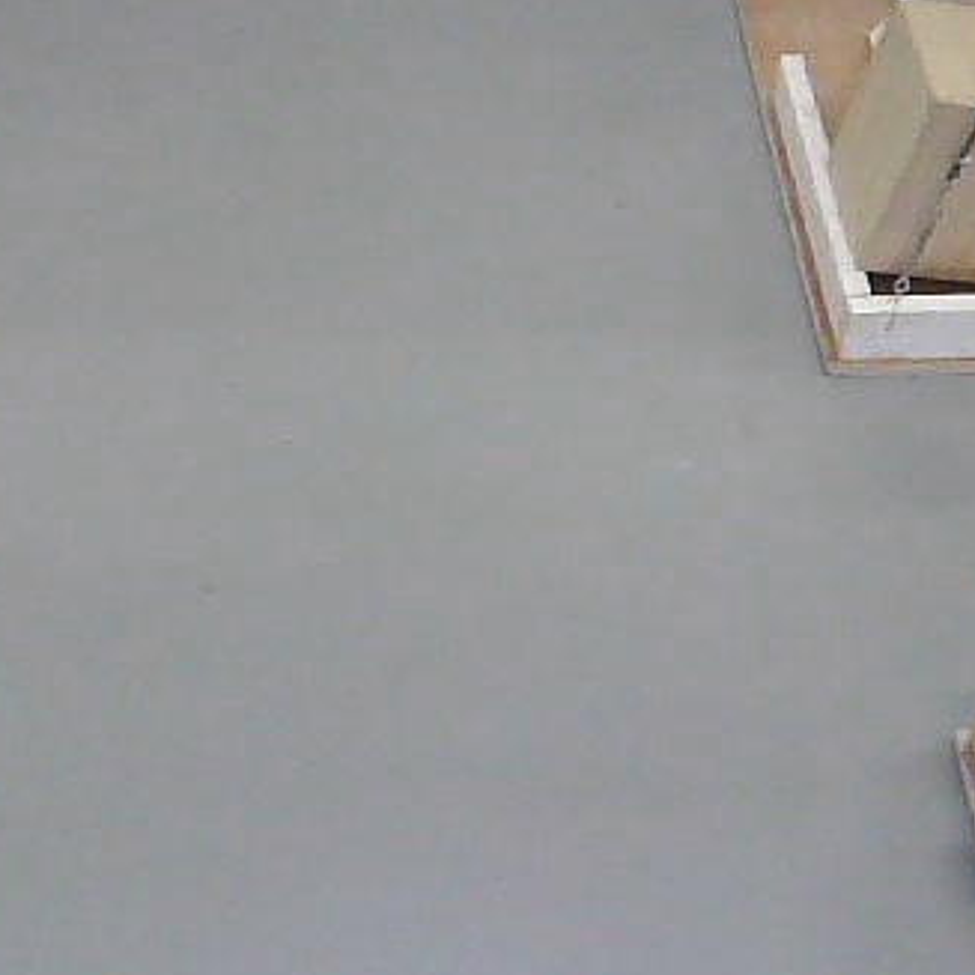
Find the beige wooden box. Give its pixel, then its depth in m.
(970, 141), 1.648 m
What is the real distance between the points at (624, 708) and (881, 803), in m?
0.267
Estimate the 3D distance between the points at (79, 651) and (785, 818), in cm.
74.6
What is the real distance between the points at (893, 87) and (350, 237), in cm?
71.3
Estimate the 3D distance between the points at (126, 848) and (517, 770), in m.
0.385
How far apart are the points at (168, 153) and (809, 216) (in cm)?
89.4
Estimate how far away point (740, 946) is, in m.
1.347
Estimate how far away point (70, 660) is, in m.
1.540
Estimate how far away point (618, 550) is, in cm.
163.2
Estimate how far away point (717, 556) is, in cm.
162.4
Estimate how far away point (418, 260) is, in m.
1.945
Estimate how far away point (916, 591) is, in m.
1.590
